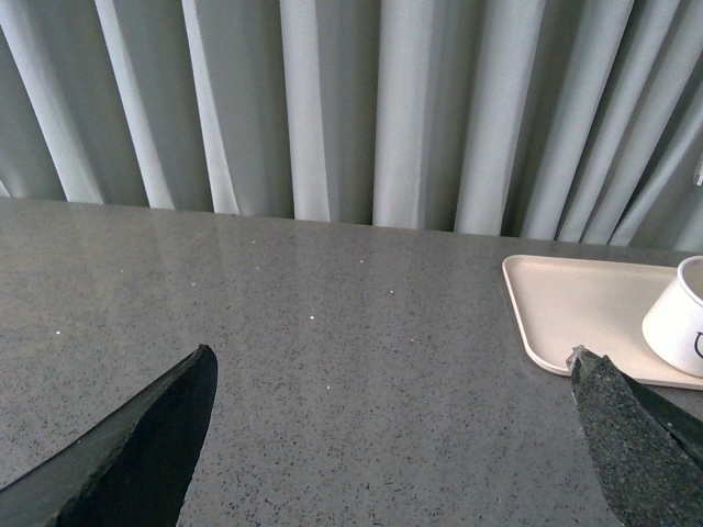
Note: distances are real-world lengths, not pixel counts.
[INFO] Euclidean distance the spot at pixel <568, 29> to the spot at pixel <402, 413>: 0.492 metres.
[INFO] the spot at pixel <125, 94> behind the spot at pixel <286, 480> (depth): 0.299 metres.
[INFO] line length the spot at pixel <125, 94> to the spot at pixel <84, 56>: 0.093 metres.
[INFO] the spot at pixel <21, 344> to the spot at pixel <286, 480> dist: 0.327 metres.
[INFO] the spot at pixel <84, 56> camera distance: 0.635 metres.
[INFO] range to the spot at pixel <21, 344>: 0.448 metres.
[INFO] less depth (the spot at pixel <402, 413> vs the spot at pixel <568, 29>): The spot at pixel <402, 413>.
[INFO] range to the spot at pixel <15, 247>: 0.624 metres.
